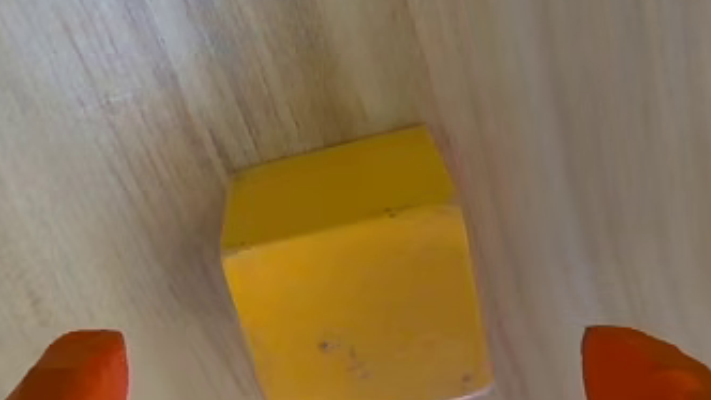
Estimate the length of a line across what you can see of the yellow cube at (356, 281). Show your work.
Actual span ≈ 4.0 cm
Endpoints: (235, 312), (470, 253)
Apparent span = √((470 − 235)² + (312 − 253)²) = 242 px
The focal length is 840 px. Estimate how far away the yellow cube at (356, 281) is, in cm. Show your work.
Depth = focal length × actual span / apparent span = 840 × 4.0 / 242 = 13.9 cm
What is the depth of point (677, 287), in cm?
18.8
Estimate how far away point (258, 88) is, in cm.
16.3
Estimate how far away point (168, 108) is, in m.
0.164
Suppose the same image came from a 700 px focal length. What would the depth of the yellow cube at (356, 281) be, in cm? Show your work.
Depth = focal length × actual span / apparent span = 700 × 4.0 / 242 = 11.6 cm
